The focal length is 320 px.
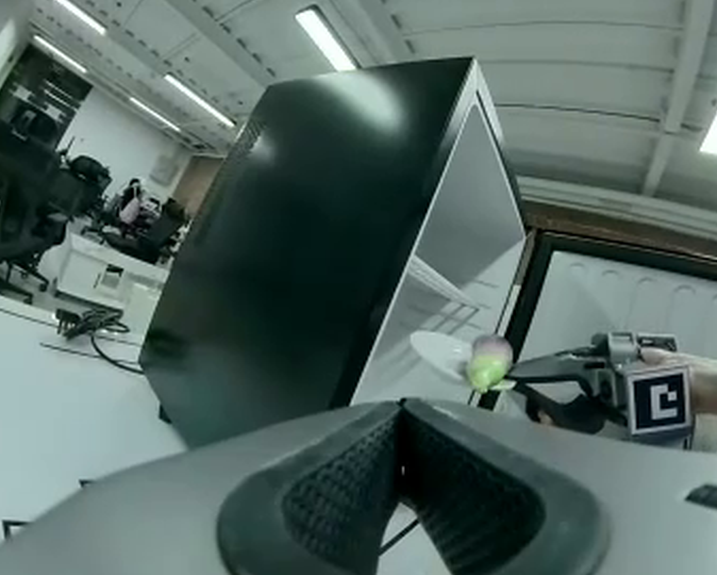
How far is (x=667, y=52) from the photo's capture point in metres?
1.020

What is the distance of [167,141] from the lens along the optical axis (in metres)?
4.508

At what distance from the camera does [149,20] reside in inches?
104.07

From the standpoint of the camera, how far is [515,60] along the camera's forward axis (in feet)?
5.639

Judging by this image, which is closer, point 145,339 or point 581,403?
point 581,403

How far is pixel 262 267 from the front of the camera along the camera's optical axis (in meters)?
0.318

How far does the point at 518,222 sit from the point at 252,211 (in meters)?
0.415

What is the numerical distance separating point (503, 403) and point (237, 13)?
139.98 inches

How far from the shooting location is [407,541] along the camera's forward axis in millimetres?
331

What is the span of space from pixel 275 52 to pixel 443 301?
3370 millimetres

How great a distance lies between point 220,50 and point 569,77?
10.691ft

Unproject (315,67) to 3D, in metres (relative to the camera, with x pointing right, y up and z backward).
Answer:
(-0.475, 2.176, -2.766)

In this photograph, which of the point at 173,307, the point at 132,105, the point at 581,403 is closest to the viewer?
the point at 581,403

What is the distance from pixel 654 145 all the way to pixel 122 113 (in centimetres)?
667.2

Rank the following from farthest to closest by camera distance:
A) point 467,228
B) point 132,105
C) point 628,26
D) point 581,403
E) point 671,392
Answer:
point 132,105 → point 628,26 → point 467,228 → point 581,403 → point 671,392

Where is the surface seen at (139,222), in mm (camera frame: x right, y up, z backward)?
(-3534, 946, -4643)

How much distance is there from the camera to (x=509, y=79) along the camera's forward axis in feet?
6.311

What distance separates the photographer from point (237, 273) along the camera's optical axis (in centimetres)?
33.9

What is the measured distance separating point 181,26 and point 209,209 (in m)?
3.918

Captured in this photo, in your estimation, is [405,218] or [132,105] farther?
[132,105]

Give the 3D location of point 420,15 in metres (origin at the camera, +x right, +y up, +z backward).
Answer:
(0.380, 1.835, -1.696)

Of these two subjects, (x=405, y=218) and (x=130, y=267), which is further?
(x=130, y=267)

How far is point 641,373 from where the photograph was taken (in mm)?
202
